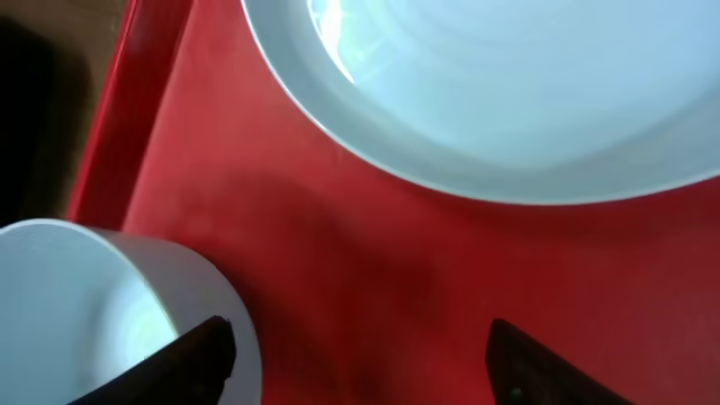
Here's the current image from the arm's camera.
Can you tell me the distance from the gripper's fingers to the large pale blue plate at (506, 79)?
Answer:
From the fingertips, the distance to the large pale blue plate at (506, 79) comes to 0.090 meters.
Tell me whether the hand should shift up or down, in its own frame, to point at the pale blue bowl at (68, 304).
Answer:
To aim directly at the pale blue bowl at (68, 304), the end effector must shift, in its own frame, down.
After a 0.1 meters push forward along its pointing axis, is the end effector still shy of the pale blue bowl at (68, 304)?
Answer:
No
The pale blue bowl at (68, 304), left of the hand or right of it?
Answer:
With the gripper as reference, the pale blue bowl at (68, 304) sits to the left.
